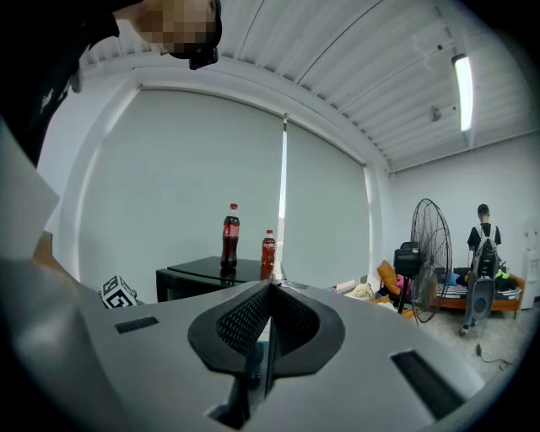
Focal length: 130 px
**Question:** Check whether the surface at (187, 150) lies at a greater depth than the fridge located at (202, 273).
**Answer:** yes

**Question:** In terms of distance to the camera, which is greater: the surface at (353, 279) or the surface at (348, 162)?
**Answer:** the surface at (348, 162)

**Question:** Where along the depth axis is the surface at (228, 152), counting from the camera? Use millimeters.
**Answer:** about 952 mm

